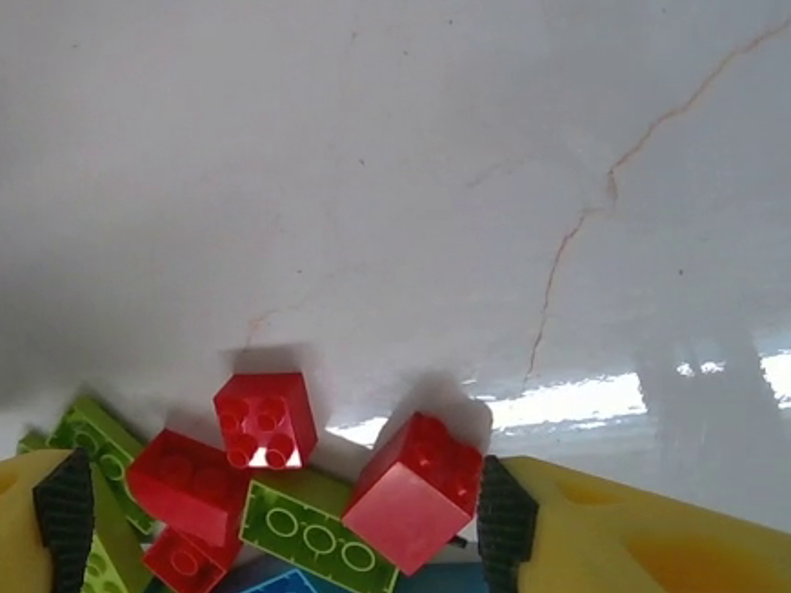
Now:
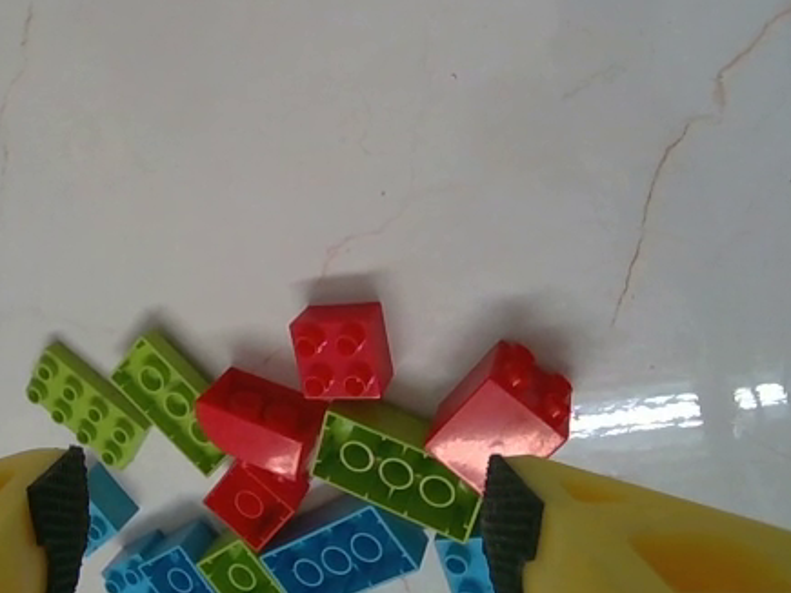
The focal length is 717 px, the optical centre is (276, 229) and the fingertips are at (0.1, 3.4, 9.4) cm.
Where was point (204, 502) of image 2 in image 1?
[143, 560]
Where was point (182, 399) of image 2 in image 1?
[117, 461]
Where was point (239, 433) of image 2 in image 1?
[169, 500]
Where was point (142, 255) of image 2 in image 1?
[71, 325]
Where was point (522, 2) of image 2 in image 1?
[424, 93]
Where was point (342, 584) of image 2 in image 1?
out of view
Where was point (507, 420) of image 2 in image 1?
[418, 497]
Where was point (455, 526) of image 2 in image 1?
[376, 589]
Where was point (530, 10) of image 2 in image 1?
[431, 100]
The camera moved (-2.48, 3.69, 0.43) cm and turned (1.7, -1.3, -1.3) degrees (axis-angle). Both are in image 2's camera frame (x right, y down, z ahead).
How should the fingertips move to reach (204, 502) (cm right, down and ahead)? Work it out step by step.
Same point in image 1: (143, 560)
Lens distortion: small
Corrected for the turn = (143, 560) rotated by (-1.7, 1.3, 1.3) degrees = (150, 582)
Shift in y = 582 - 502 = 80 px
Pixels from centre = 582 - 229 = 353 px
Depth = (focal length · move down - pixels from centre · move ahead) / shift = (717 · 3.69 - 353 · 0.43) / 80 = (2645.73 - 151.79) / 80 = 2493.94 / 80 = 31.2 cm
Right of the camera = (x - centre x) · depth / focal length = (204 - 276) · 31.2 / 717 = -3.1 cm
Down from the camera = (y - centre y) · depth / focal length = (502 - 229) · 31.2 / 717 = 11.9 cm
Offset = (right, down, depth) - fingertips = (-3.1, 11.9, 31.2) - (0.1, 3.4, 9.4) = (-3.2, 8.5, 21.8) cm
Is that point where the fingertips would close? no
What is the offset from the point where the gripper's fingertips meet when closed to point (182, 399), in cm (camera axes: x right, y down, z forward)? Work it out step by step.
Same point in image 1: (117, 461)
Lens distortion: small
Corrected for the turn = (117, 461) rotated by (-1.7, 1.3, 1.3) degrees = (127, 480)
Shift in y = 480 - 399 = 81 px
Pixels from centre = 480 - 229 = 251 px
Depth = (focal length · move down - pixels from centre · move ahead) / shift = (717 · 3.69 - 251 · 0.43) / 81 = (2645.73 - 107.93) / 81 = 2537.8 / 81 = 31.3 cm
Right of the camera = (x - centre x) · depth / focal length = (182 - 276) · 31.3 / 717 = -4.1 cm
Down from the camera = (y - centre y) · depth / focal length = (399 - 229) · 31.3 / 717 = 7.4 cm
Offset = (right, down, depth) - fingertips = (-4.1, 7.4, 31.3) - (0.1, 3.4, 9.4) = (-4.2, 4.0, 21.9) cm
Is that point where the fingertips would close? no
